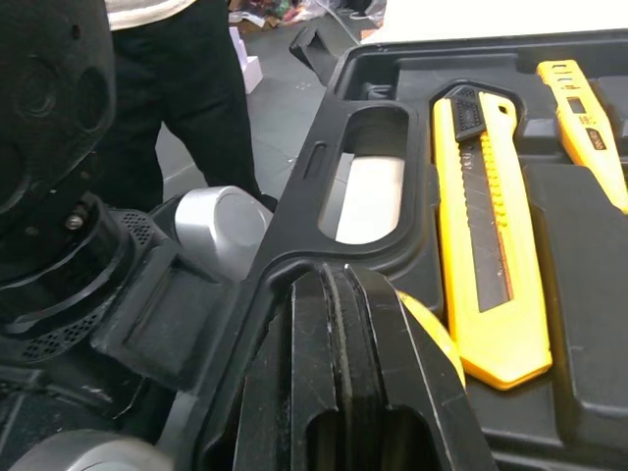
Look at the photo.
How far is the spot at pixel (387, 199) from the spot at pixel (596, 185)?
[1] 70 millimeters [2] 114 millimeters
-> 1
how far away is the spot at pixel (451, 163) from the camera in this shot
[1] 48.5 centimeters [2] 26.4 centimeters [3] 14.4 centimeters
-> 3
